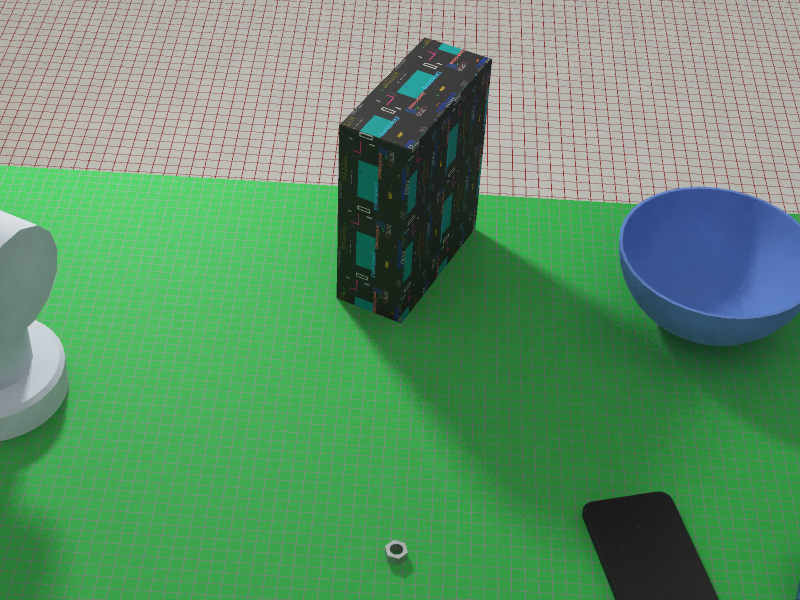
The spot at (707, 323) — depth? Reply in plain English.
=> The camera sees the spot at (707, 323) at a depth of 1.23 metres.
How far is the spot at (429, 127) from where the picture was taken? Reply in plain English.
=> Relative to the camera, the spot at (429, 127) sits at a depth of 1.19 metres.
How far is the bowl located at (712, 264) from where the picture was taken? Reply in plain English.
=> Looking through the camera, the bowl located at (712, 264) is about 1.36 metres away.
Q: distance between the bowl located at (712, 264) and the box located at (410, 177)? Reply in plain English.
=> The direct distance between the bowl located at (712, 264) and the box located at (410, 177) works out to 0.34 metres.
